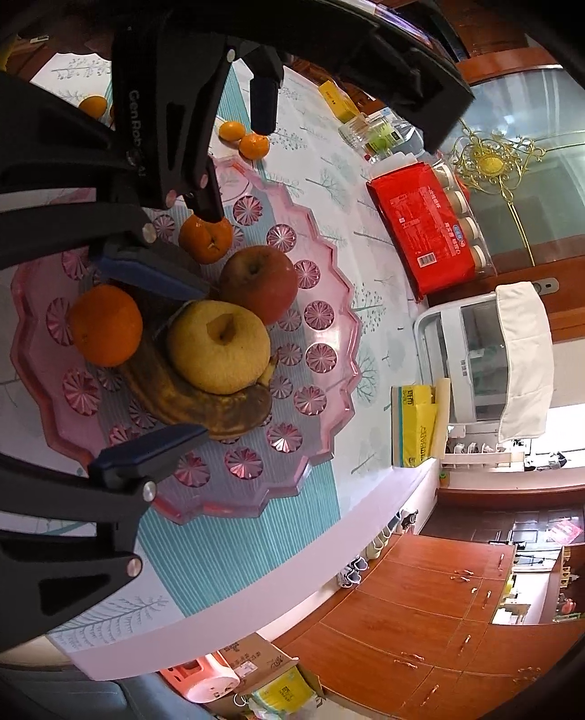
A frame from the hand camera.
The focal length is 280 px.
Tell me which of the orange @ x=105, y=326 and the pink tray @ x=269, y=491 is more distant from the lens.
The pink tray is further away.

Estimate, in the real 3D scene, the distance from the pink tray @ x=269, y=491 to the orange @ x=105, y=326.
About 14.6 cm.

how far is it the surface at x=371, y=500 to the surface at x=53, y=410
That's roughly 41.0 cm.

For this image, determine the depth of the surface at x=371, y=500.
36.2 cm, roughly.

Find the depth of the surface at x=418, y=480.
About 47.7 cm from the camera.

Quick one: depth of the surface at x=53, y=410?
The surface at x=53, y=410 sits about 10.2 cm away.

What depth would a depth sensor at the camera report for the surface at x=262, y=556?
It's roughly 23.3 cm from the lens.

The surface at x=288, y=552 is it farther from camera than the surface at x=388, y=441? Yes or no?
no

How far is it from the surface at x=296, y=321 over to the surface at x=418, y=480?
Around 45.1 cm, point to point.

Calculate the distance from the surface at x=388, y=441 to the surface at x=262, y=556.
Looks like 27.1 cm.

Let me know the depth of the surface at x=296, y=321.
26.6 cm, roughly.

